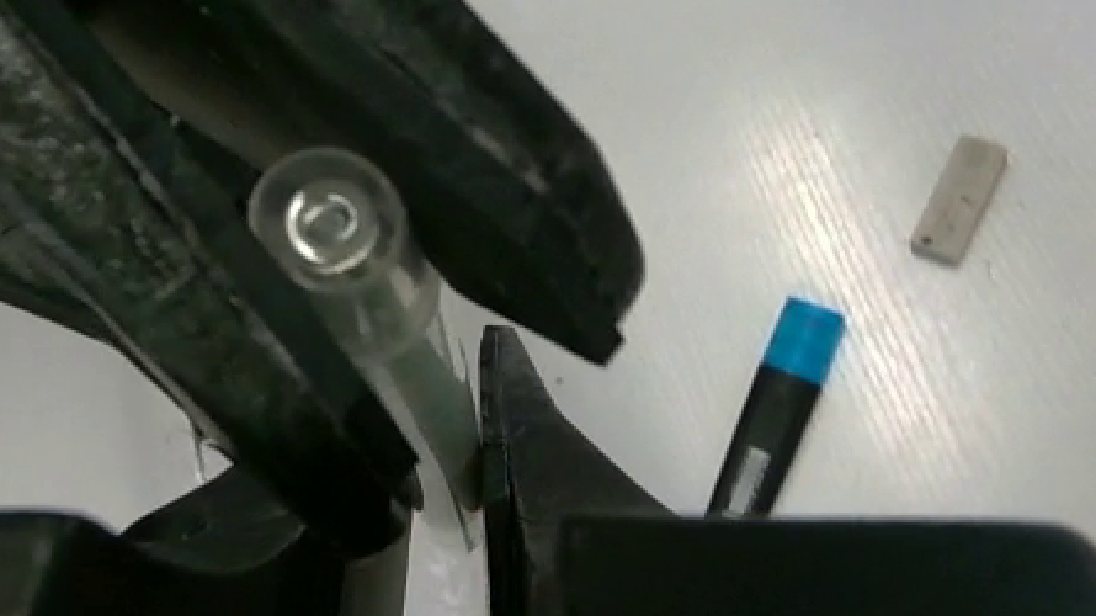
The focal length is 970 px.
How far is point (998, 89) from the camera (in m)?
0.425
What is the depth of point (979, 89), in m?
0.428
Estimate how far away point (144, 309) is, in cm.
6.4
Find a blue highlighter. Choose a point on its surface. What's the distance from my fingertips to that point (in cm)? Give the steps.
Where the fingertips would meet: pixel (448, 346), depth ≈ 14.9 cm
Blue highlighter: pixel (806, 333), depth ≈ 41.2 cm
Ahead = object depth - fingertip depth = 41.2 - 14.9 = 26.3 cm
Right of the fingertips ≈ 14.2 cm
Down from the fingertips ≈ 2.9 cm
Straight-line distance = √(ahead² + right² + down²) = √(26.3² + 14.2² + 2.9²) = 30.0 cm
